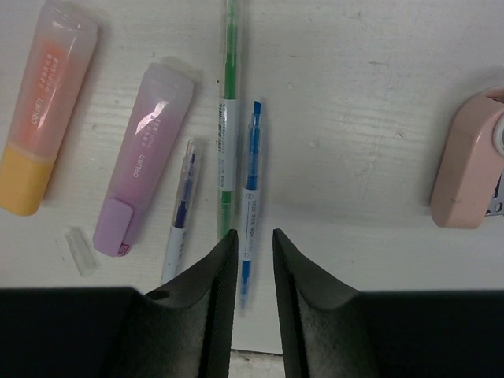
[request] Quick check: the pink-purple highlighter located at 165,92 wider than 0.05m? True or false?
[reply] false
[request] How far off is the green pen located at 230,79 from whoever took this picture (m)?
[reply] The camera is 0.141m from the green pen located at 230,79.
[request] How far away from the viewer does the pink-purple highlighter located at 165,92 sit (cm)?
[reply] Roughly 14.5cm from the viewpoint.
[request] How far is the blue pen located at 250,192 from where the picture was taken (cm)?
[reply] The camera is 17.0cm from the blue pen located at 250,192.
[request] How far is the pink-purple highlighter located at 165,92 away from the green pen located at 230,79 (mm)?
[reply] Estimated: 31mm.
